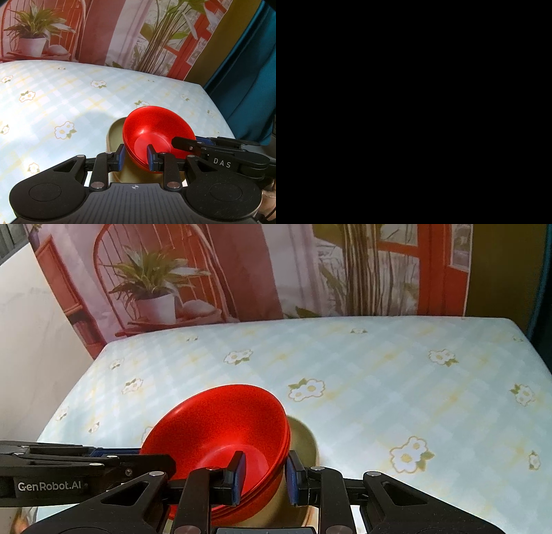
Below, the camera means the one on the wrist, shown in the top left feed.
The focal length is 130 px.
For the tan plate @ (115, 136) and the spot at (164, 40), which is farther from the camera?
spot at (164, 40)
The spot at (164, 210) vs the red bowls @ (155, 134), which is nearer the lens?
spot at (164, 210)
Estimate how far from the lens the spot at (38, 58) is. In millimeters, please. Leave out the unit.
345
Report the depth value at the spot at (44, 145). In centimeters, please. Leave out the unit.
15.5
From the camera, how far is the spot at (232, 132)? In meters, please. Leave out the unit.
0.423
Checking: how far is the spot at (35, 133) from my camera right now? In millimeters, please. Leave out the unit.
160
